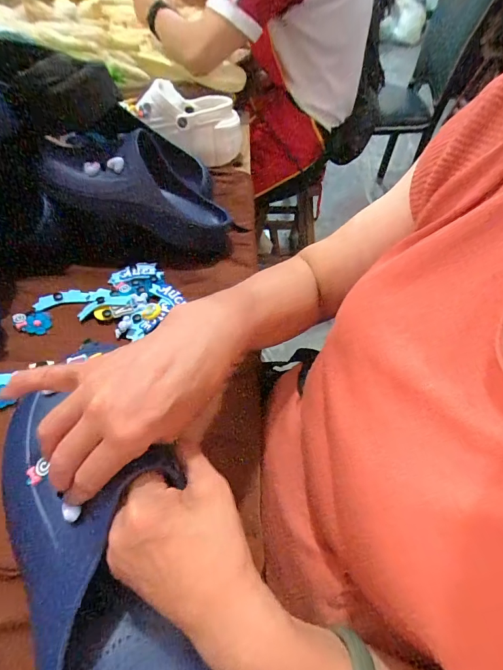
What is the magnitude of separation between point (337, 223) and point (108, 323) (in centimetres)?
158.6

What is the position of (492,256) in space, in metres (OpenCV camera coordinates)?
(0.137, -0.045, 0.215)

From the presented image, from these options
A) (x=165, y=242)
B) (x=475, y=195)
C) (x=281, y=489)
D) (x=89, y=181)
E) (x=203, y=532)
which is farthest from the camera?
(x=165, y=242)

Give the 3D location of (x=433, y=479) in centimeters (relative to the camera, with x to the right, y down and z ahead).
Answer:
(9.5, 7.5, 19.5)

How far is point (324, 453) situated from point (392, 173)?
217.5 cm

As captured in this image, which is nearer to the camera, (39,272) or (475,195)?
(475,195)

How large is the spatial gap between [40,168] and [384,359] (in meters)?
0.43

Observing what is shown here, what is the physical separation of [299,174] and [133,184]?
589 mm

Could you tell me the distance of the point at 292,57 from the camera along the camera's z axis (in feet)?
2.47

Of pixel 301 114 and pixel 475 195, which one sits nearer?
pixel 475 195

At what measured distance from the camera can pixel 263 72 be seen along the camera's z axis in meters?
0.80

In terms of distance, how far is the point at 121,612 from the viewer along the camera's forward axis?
0.832ft

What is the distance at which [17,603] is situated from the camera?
27.2 centimetres

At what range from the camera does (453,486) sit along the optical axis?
0.616ft

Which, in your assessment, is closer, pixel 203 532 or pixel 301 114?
pixel 203 532

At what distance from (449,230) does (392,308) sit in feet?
0.19

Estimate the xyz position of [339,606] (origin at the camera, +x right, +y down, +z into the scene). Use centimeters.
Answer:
(6.6, 20.5, 28.3)

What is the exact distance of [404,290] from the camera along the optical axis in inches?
10.10

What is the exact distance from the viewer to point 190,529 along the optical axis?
0.685ft

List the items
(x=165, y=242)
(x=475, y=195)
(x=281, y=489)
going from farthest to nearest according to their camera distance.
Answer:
(x=165, y=242) → (x=281, y=489) → (x=475, y=195)

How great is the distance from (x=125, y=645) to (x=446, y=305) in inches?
11.71

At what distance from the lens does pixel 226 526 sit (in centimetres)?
21.7

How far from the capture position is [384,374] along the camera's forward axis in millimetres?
242
